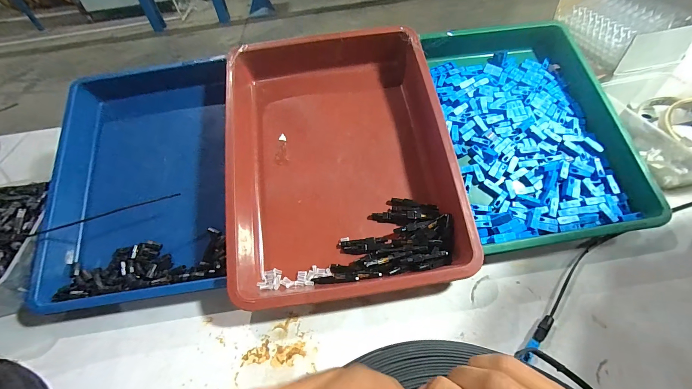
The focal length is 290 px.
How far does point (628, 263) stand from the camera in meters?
0.327

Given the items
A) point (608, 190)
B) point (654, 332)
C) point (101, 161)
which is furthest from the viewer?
point (101, 161)

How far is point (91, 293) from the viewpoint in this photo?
13.29 inches

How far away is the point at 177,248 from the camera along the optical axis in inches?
14.54

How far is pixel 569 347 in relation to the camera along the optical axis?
281mm

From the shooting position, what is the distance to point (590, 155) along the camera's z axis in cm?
38.1

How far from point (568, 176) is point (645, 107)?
0.187m

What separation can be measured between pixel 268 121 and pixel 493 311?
0.369m

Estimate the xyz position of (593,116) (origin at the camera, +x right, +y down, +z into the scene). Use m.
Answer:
(0.337, -0.106, 0.399)

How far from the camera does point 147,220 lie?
0.386 metres

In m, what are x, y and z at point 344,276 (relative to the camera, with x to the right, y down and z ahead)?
(-0.001, 0.093, 0.332)

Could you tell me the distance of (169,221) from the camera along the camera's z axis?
0.386 meters

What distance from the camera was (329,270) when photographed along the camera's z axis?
0.347 meters

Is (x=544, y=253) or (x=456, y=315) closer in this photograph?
(x=456, y=315)

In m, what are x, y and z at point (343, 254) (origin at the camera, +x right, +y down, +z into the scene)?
(-0.003, 0.073, 0.356)

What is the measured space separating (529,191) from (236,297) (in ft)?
1.207

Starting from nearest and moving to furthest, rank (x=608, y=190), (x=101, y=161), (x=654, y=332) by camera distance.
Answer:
(x=654, y=332) < (x=608, y=190) < (x=101, y=161)

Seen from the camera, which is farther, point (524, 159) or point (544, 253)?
point (524, 159)

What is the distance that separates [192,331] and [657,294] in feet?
1.604

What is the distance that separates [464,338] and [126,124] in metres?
0.528

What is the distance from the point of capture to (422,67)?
1.263ft

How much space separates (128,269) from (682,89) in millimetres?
812
